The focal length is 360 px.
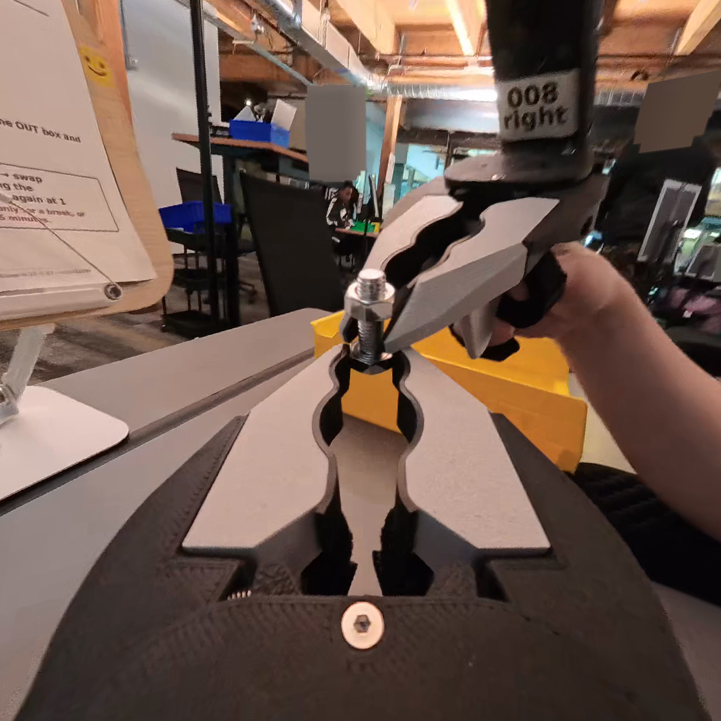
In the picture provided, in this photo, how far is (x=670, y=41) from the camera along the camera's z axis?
438.3cm

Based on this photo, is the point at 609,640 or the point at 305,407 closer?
the point at 609,640

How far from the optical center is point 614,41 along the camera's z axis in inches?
180.93

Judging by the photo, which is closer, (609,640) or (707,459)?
(609,640)

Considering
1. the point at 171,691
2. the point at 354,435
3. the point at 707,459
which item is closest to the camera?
the point at 171,691

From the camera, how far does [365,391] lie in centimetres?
39.6

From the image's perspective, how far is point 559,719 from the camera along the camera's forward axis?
3.9cm

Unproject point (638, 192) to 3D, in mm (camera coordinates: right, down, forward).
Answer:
(1264, -755, 1608)

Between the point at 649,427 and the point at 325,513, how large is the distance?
0.295m

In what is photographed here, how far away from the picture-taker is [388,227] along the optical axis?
17.1 cm

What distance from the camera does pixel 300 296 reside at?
1.057 m

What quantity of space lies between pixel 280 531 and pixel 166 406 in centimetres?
38.1

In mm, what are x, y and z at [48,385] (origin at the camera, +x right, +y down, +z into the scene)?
(-341, 30, 404)

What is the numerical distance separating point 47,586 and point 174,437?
151mm

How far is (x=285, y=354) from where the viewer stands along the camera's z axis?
57.5cm

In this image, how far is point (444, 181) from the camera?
0.654 feet

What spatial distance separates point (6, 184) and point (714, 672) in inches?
20.79

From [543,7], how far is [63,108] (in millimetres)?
313

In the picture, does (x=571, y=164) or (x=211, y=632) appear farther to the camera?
(x=571, y=164)

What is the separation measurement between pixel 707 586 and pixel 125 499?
1.417 feet

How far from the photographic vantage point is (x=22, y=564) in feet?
0.705

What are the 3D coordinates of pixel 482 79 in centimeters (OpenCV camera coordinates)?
(170.3, -386.6, 507.8)

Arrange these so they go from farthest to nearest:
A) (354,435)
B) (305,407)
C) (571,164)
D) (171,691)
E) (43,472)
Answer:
(354,435) → (43,472) → (571,164) → (305,407) → (171,691)
